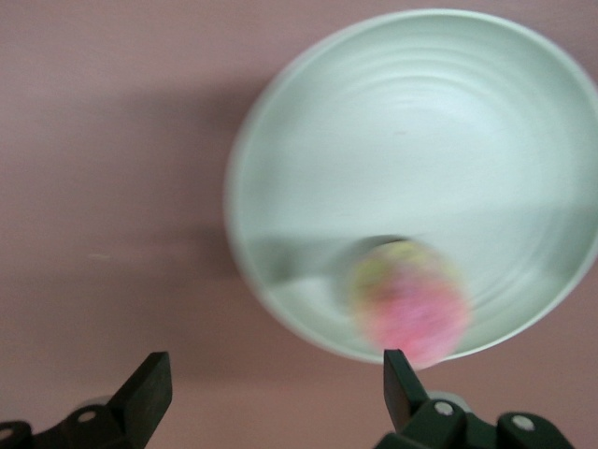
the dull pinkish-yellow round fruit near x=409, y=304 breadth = 7.9 centimetres.
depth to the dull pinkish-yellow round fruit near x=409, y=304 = 21.8 centimetres.
